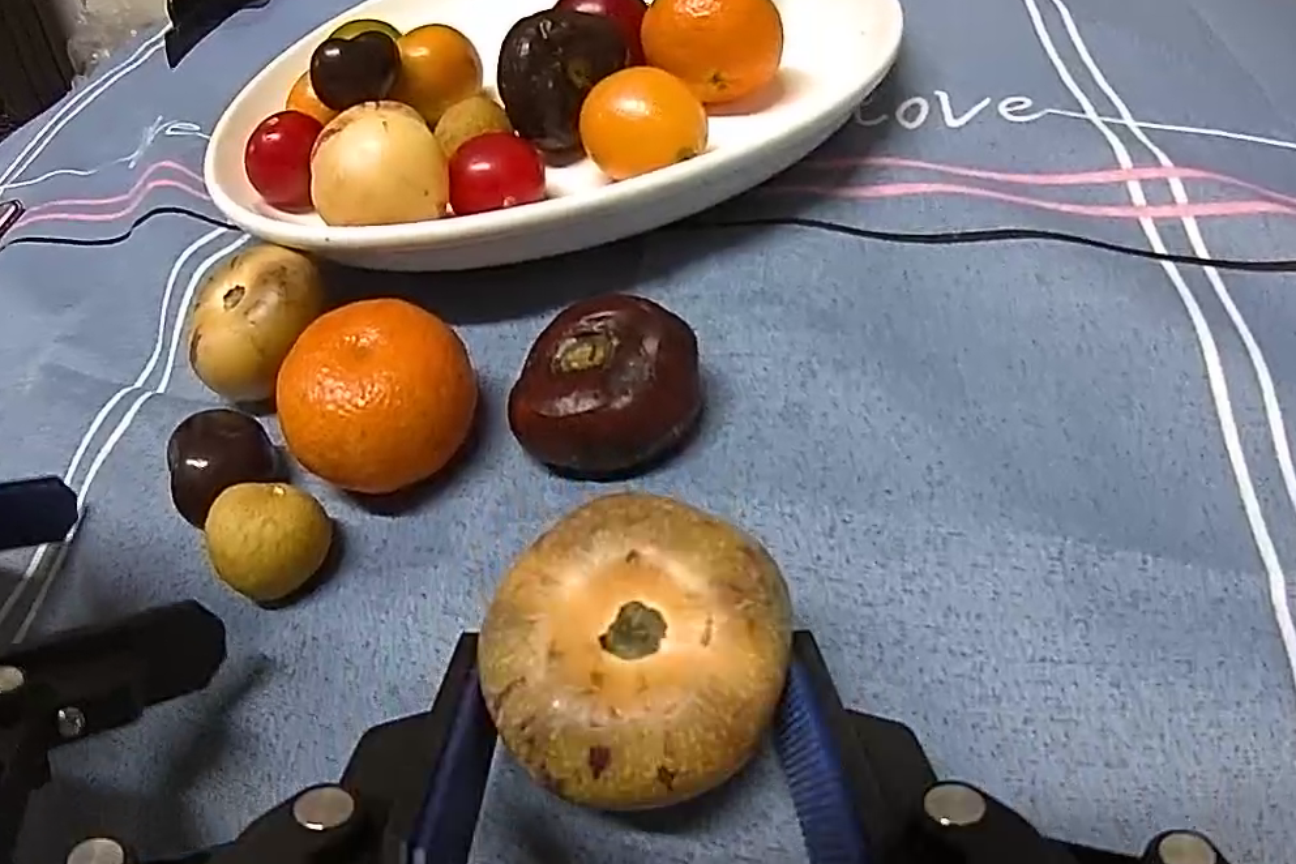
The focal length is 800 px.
Suppose the tan round fruit @ [638, 644] gets carried past the small yellow-green fruit @ [266, 540] to its far side. Would it go right or left across the image?
=> left
Were the two exactly the same model, which would appear tinier in this gripper's view, the tan round fruit @ [638, 644] or the small yellow-green fruit @ [266, 540]?
=> the small yellow-green fruit
Sweeping the dark purple fruit @ [606, 379] farther from the small yellow-green fruit @ [266, 540]: fingers go on which side of the dark purple fruit @ [606, 379], left or right, in the camera view?
=> left
After the wrist spins the camera 360 degrees about its viewing axis, where does the pale striped melon @ [249, 319] appear, right or left?
=> left
If the robot grabbed the tan round fruit @ [638, 644] when it meant to grab the pale striped melon @ [249, 319], did it err to the right or left?
=> right
If you packed items into a bag while scanning the picture left to right, would the dark purple fruit @ [606, 379] go in after the dark plum @ [221, 460]?
=> yes
